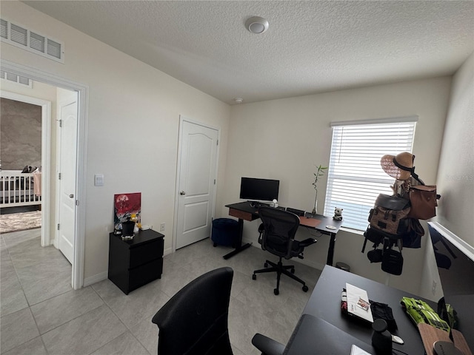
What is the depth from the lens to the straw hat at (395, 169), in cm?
190.1
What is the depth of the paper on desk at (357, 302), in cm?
103.3
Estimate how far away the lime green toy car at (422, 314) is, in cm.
97.1
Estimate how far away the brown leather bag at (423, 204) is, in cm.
176.7
